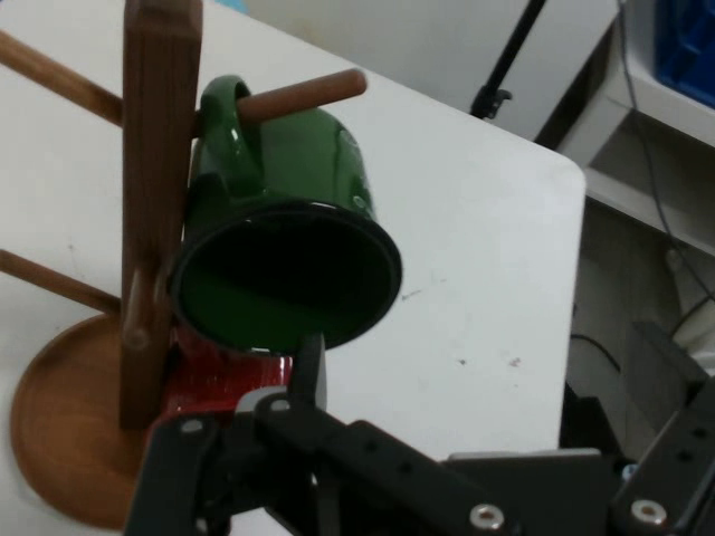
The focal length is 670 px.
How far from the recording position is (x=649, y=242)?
1.56 m

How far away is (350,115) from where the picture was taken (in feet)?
2.16

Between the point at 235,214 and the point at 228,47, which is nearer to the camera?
the point at 235,214

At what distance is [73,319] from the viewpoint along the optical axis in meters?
0.46

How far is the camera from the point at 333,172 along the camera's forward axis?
252 millimetres

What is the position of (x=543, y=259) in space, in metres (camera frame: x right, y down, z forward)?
(0.168, -0.007, 0.614)

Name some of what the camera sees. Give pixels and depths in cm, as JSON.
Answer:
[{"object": "red mug", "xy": [222, 374], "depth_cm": 32.5}, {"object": "green mug", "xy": [284, 279], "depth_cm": 29.7}]

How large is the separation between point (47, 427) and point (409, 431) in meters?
0.23

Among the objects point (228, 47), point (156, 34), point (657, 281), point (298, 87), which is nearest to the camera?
point (156, 34)

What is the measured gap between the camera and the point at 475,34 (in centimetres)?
110.3

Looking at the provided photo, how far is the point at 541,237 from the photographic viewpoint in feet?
2.07

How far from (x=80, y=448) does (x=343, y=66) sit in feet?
1.56

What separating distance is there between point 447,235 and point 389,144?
4.47 inches

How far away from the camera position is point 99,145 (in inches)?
21.49

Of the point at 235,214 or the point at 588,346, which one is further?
the point at 588,346

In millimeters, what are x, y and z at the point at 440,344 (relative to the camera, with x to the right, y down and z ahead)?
(65, 61, 529)

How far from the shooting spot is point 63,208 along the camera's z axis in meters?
0.50

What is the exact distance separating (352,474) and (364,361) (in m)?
0.39
